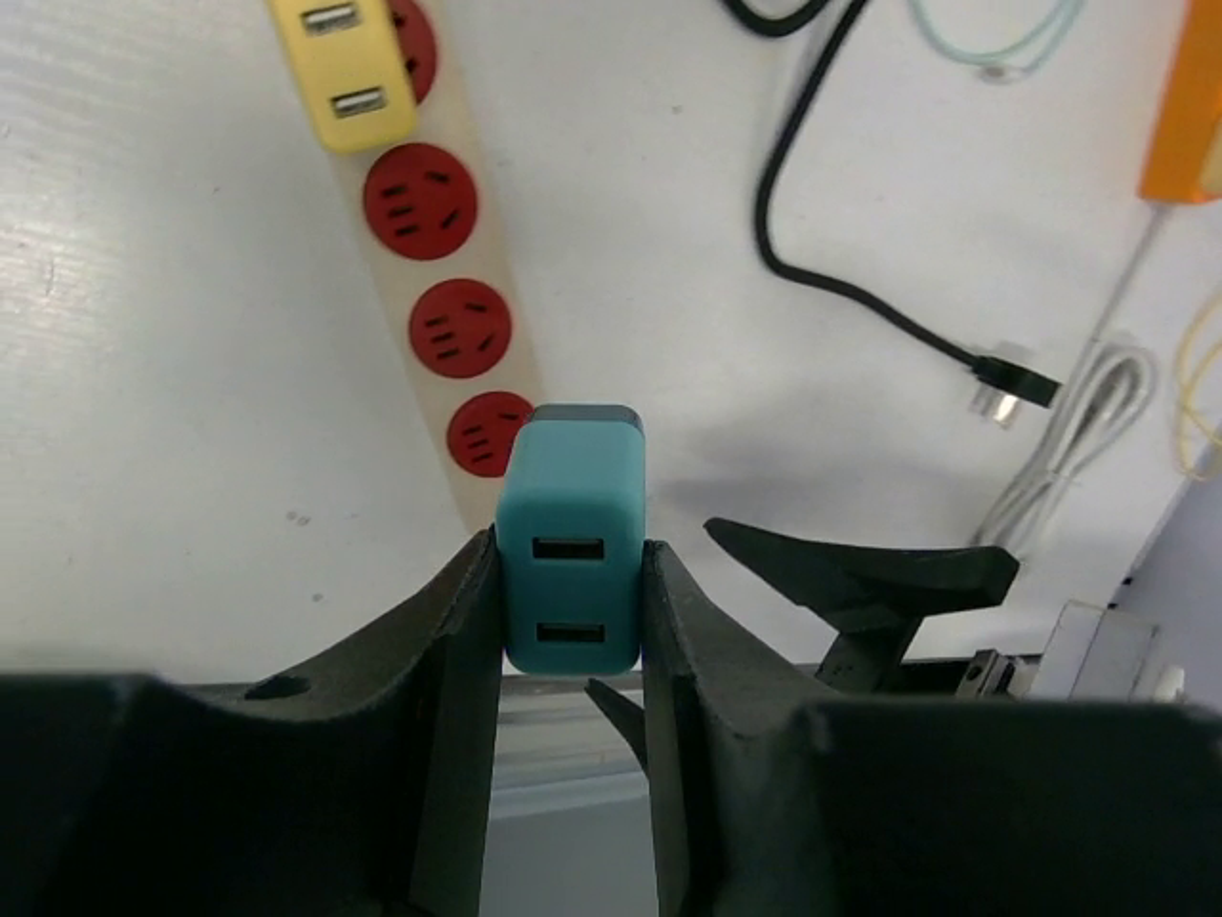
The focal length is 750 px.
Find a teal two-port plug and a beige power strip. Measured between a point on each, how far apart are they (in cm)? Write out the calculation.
Teal two-port plug: at (569, 511), depth ≈ 12.7 cm
Beige power strip: at (447, 125), depth ≈ 26.2 cm
Gap across the image ≈ 13.7 cm
Depth gap = 26.2 - 12.7 = 13.5 cm
Straight-line distance = √(gap across the image² + depth gap²) = √(13.7² + 13.5²) = 19.2 cm
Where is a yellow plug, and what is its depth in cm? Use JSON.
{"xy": [340, 46], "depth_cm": 19.2}
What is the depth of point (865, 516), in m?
0.467
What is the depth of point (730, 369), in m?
0.366
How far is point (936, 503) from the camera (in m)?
0.493
